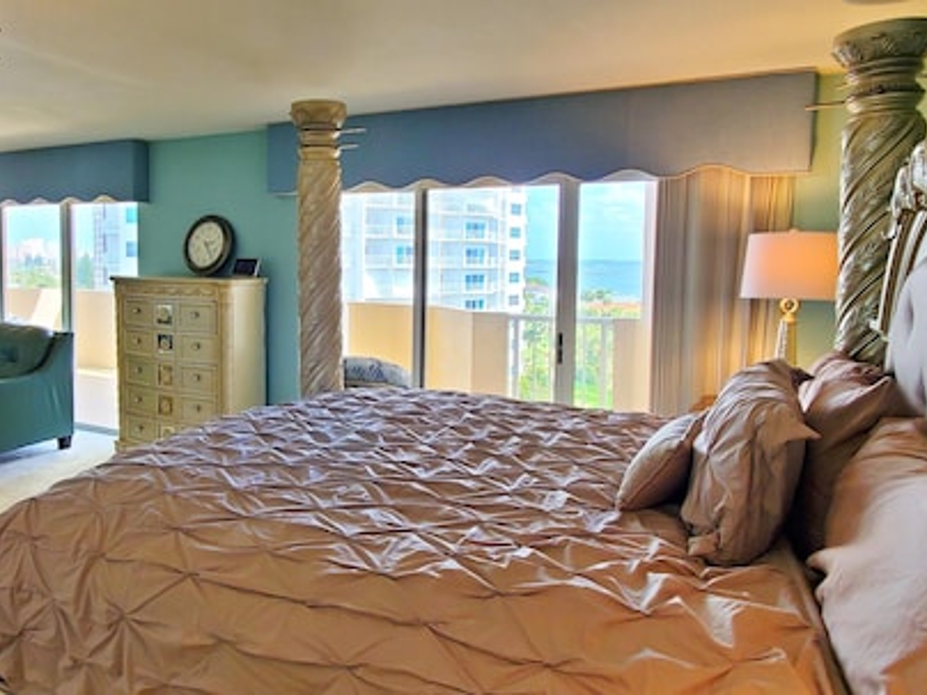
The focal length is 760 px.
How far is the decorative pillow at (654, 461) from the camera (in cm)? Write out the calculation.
Edges: (703, 413), (619, 509)
Real size ≈ 30.0 cm
Size in the image = √((703 − 619)² + (509 − 413)²) = 128 px
Distance = focal length × real size ÷ size in the image = 760 × 30.0 ÷ 128 = 178.1 cm
